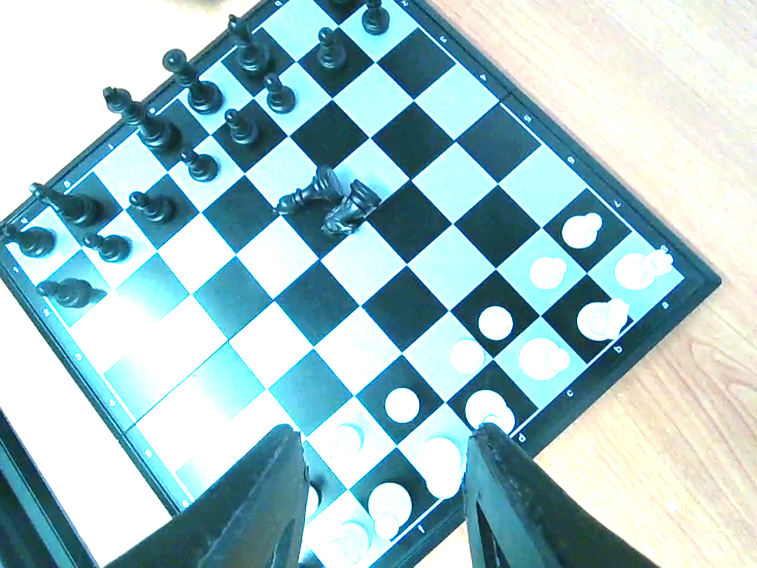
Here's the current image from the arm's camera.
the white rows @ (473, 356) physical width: 1.6cm
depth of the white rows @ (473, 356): 22.1cm
